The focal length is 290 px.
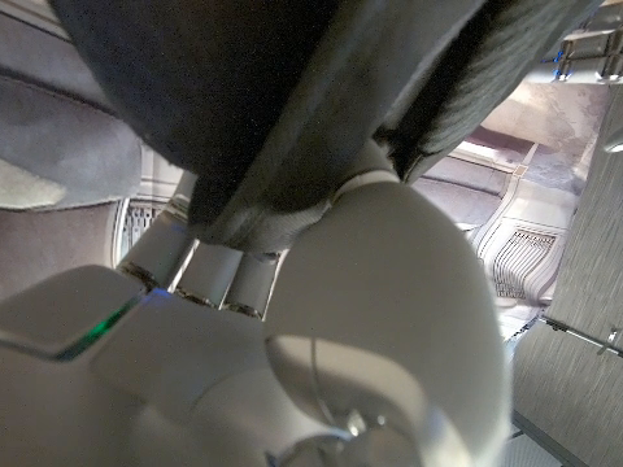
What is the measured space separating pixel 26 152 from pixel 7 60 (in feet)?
0.312

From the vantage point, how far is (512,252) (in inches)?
33.09

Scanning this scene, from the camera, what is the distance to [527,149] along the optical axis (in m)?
0.711

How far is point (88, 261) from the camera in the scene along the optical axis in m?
0.332

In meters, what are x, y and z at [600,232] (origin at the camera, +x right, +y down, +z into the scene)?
(1.445, 0.000, 1.635)

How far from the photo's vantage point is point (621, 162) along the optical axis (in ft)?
5.208

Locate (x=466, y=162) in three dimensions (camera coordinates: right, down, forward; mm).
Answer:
(330, -141, 668)

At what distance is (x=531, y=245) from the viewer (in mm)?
848

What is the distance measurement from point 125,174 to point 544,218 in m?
0.953

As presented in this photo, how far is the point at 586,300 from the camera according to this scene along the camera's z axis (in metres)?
1.664

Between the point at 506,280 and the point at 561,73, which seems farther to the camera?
the point at 506,280

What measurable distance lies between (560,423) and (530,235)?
1.511 m

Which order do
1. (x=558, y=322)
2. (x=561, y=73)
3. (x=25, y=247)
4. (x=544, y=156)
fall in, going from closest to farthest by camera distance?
1. (x=561, y=73)
2. (x=25, y=247)
3. (x=544, y=156)
4. (x=558, y=322)

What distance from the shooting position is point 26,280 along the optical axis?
12.58 inches

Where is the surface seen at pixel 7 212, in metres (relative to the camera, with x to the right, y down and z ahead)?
(-0.364, -0.024, 0.305)

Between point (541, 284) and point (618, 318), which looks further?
point (618, 318)

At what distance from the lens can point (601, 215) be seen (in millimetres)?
1634

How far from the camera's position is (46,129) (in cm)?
29.9

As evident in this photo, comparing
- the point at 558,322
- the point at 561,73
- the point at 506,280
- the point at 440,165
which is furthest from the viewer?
the point at 558,322

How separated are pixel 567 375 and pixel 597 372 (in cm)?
13.0

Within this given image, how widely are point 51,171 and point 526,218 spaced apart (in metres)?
0.974

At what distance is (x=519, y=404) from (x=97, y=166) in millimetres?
2404
